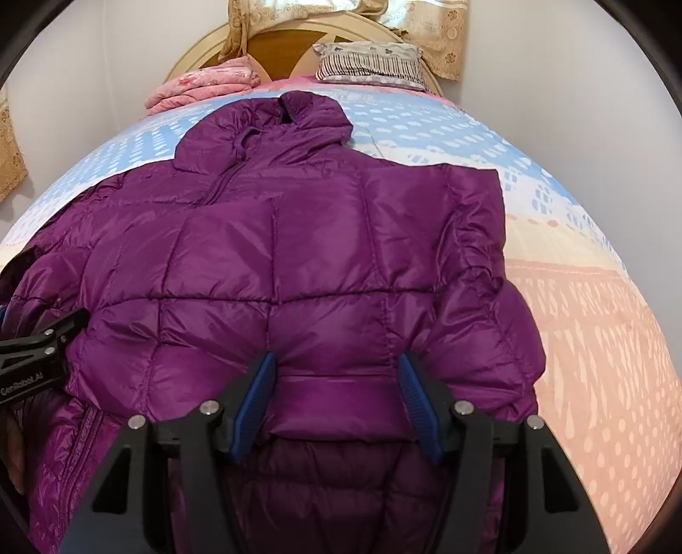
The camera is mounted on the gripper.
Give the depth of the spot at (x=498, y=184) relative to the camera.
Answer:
approx. 13 cm
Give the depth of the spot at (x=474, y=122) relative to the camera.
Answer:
approx. 55 cm
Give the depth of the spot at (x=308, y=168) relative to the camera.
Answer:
approx. 19 cm
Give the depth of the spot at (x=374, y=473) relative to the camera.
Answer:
approx. 8 cm
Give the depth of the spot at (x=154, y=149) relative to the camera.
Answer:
approx. 38 cm
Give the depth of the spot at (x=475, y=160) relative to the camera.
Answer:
approx. 31 cm
